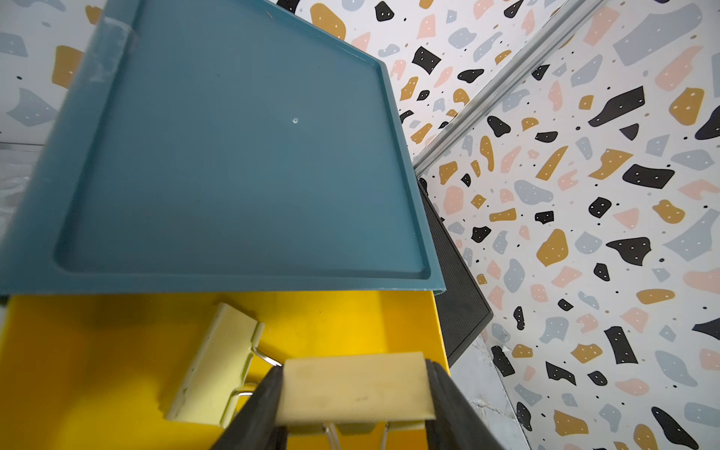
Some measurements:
<question>Not the pixel distance, the real one: how far is the pastel-yellow folded-metal binder clip at pixel (350, 381) from the teal-blue three-drawer cabinet at pixel (233, 155)?</question>
<answer>10.9 centimetres</answer>
<question>For this image, determine the depth of the teal-blue three-drawer cabinet at pixel (233, 155).</question>
<answer>12.5 centimetres</answer>
<question>How far away from the viewer does the pastel-yellow folded-metal binder clip at pixel (350, 381) sit?</question>
<answer>7.9 centimetres</answer>
<question>Please estimate how far point (509, 65) lies from point (206, 420).</question>
<answer>58.0 centimetres</answer>
<question>Depth reading at point (509, 65)?</question>
<answer>43.2 centimetres</answer>
<question>Say the depth of point (206, 420).</question>
<answer>12.2 centimetres</answer>
<question>Which of point (157, 368) and point (133, 150) is at the greater distance from the camera?</question>
<answer>Point (157, 368)</answer>
<question>What's the distance from my viewpoint to point (617, 390)?</question>
<answer>38.8 centimetres</answer>
